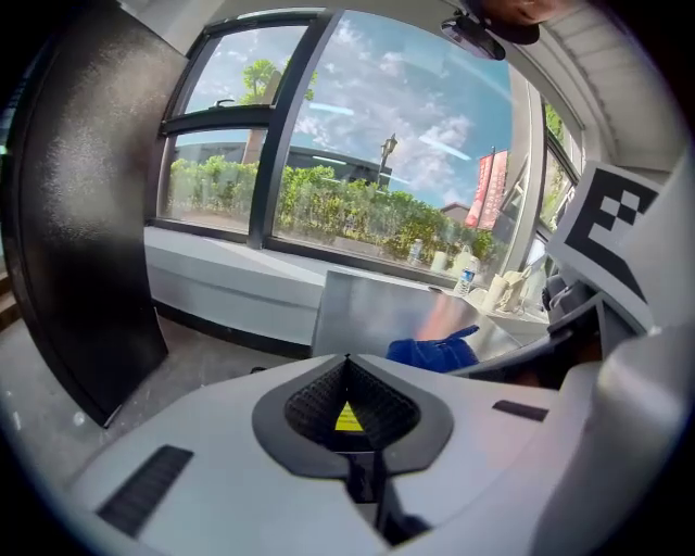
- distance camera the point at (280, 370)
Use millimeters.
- ~80 mm.
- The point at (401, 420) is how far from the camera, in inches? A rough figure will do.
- ~2 in.
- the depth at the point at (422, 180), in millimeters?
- ~809 mm.
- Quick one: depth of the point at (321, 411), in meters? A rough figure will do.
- ~0.08 m.
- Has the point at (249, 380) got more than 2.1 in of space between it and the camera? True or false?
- True.
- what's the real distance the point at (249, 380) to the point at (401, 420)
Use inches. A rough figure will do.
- ~3 in.
